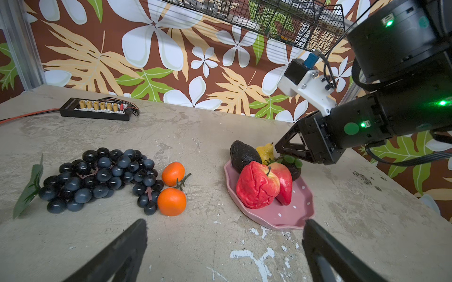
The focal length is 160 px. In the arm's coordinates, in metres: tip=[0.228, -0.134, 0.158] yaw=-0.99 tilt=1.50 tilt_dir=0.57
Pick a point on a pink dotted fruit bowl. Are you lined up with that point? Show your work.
Pink dotted fruit bowl: at (288, 214)
Where the gripper would land, going straight down: below the image
Error right in the image ≈ 0.164 m
Error up in the image ≈ 0.135 m
Image right, in the arm's axes = (cos(yaw), sin(yaw)) = (cos(-0.99), sin(-0.99)) = (0.549, -0.836)
Image up, in the arm's axes = (-sin(yaw), cos(yaw)) = (0.836, 0.549)
Move = error right × image right + error up × image up = 0.164 × (0.549, -0.836) + 0.135 × (0.836, 0.549) = (0.203, -0.063) m
New position = tip + move = (0.228, -0.134) + (0.203, -0.063) = (0.431, -0.197) m
Distance to move = √(0.203² + (-0.063)²) = 0.213 m
Lined up (within 0.02 m)? 0.213 ≥ 0.02, so no
